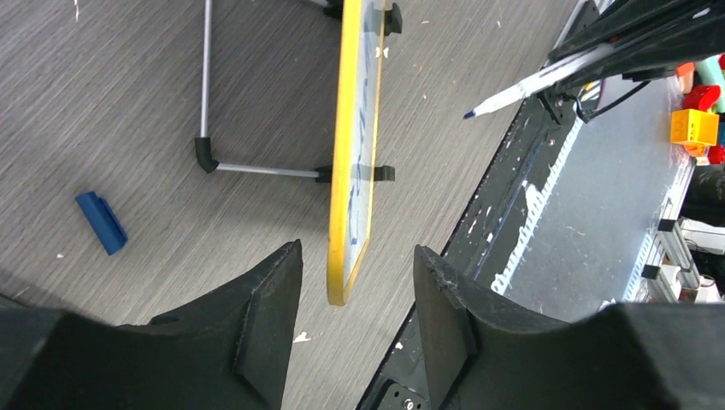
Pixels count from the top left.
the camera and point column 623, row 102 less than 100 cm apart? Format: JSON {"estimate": true}
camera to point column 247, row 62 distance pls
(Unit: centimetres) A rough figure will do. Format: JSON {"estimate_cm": 29}
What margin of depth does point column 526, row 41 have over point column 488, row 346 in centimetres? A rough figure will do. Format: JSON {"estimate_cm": 42}
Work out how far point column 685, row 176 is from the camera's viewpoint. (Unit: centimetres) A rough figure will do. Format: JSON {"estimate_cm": 84}
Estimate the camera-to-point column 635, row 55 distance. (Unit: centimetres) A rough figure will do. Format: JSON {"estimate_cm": 18}
